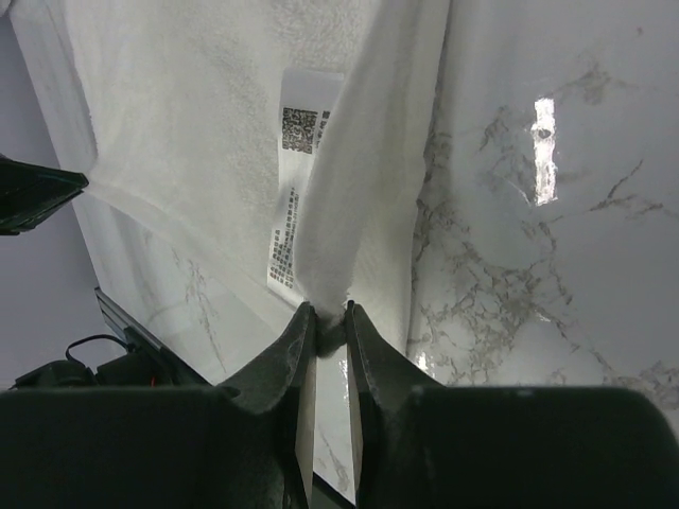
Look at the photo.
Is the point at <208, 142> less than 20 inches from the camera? Yes.
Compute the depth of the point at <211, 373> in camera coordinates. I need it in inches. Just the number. 16.2
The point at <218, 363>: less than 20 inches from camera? Yes.
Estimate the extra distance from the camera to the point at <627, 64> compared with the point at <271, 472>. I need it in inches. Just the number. 1.6
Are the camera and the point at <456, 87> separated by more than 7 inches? No.
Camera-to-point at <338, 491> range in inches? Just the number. 11.1
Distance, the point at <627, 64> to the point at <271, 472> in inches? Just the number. 4.6
